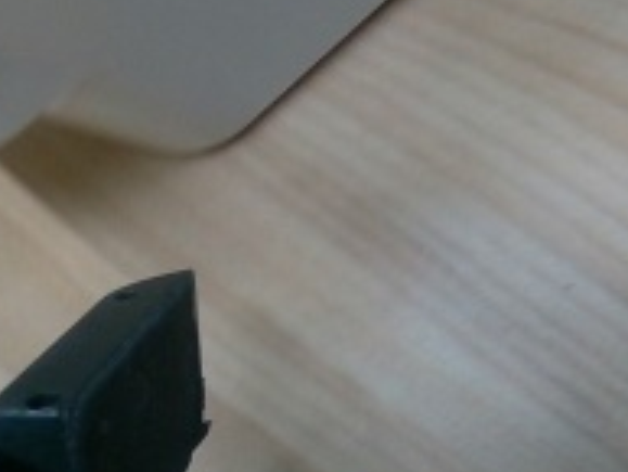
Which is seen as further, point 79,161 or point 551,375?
point 79,161

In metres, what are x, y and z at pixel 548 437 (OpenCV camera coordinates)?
(0.039, 0.033, 0.112)

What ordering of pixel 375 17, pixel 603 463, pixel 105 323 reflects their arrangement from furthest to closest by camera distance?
1. pixel 375 17
2. pixel 603 463
3. pixel 105 323

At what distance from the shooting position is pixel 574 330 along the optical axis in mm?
122

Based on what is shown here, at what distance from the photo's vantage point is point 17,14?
0.11m

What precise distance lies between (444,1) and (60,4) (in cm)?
9.7

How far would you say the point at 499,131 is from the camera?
0.15 meters

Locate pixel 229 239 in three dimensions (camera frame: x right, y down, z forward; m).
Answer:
(-0.016, 0.001, 0.144)

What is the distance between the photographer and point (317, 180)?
0.490 feet

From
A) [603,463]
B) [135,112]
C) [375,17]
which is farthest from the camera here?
[375,17]

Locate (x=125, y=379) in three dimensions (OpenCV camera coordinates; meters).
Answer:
(-0.019, 0.015, 0.075)

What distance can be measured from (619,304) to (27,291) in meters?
0.11

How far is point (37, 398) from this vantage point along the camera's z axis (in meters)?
0.07

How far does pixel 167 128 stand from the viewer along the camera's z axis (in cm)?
14.3

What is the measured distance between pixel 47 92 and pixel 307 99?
6.2cm

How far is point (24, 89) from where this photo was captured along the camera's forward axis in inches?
4.44

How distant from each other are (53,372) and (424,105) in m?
0.11

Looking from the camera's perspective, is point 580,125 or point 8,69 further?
point 580,125

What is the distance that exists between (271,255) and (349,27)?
0.06 metres

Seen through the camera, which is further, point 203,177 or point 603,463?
point 203,177

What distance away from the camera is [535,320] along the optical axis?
0.406ft

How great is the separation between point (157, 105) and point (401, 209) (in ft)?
0.17

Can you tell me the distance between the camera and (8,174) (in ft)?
0.54
